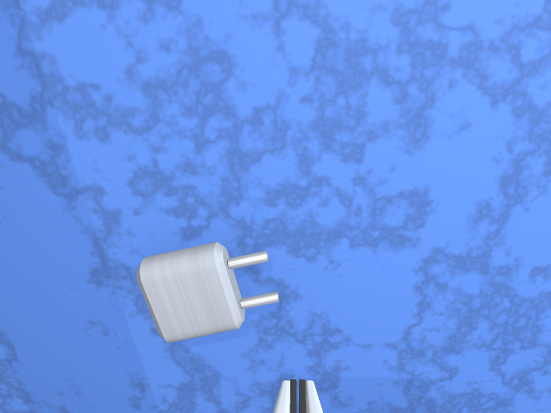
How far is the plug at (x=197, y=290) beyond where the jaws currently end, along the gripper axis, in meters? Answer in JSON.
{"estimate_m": 0.014}

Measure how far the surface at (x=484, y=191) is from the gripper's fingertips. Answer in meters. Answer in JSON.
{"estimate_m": 0.106}

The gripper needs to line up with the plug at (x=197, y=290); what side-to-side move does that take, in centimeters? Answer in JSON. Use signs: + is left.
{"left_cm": 3.9}

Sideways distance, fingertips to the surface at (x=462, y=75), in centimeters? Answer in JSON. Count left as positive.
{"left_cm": -5.8}

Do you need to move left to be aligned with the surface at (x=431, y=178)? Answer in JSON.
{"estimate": false}

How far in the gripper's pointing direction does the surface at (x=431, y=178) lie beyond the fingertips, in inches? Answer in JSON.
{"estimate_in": 1.3}

